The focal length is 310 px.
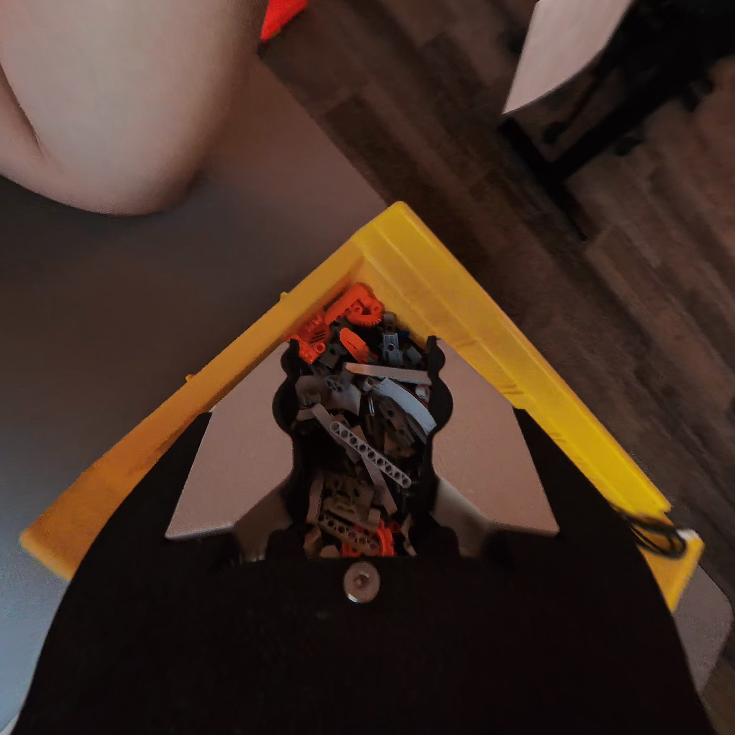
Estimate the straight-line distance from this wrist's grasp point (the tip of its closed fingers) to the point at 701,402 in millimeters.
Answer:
1914

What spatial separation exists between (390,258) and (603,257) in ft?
4.977

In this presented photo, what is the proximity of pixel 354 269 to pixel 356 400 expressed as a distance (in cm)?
9.3

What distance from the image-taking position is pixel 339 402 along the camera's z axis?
22.2cm

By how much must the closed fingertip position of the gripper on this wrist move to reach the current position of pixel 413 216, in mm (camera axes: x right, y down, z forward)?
(26, -67, 12)

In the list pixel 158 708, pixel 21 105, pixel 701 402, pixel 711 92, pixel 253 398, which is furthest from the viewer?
pixel 711 92

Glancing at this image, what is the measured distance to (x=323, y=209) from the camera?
25.9cm

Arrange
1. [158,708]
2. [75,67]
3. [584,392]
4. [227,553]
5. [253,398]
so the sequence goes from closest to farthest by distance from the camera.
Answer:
1. [158,708]
2. [227,553]
3. [253,398]
4. [75,67]
5. [584,392]

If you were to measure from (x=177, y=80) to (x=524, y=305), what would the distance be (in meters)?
1.246

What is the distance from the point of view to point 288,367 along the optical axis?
11.4cm

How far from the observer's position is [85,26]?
109 millimetres

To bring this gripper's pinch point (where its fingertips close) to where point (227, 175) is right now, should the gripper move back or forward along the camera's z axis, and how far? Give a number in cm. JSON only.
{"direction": "forward", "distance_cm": 8.8}

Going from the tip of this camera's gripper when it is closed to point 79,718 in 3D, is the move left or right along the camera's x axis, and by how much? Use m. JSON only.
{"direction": "left", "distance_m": 0.034}

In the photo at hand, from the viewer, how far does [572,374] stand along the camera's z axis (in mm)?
1196

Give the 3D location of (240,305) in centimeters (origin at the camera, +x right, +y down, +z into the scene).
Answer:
(-9.7, -4.7, 23.6)

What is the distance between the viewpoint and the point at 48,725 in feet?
0.131

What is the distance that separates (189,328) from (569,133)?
5.697 feet

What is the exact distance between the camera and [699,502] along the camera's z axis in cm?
130.5

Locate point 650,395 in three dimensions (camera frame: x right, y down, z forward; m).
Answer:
(1.184, 0.116, 1.288)

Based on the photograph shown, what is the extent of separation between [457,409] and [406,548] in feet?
0.547

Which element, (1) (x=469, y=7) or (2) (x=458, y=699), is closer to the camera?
(2) (x=458, y=699)

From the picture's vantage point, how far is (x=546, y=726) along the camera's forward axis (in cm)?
3.7

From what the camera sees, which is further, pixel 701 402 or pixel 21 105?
pixel 701 402

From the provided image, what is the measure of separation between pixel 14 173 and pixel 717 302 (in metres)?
2.245

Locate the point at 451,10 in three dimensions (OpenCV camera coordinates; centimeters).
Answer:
(32.6, -138.5, 119.7)

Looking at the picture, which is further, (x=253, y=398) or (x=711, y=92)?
(x=711, y=92)

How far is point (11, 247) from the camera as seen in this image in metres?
0.202
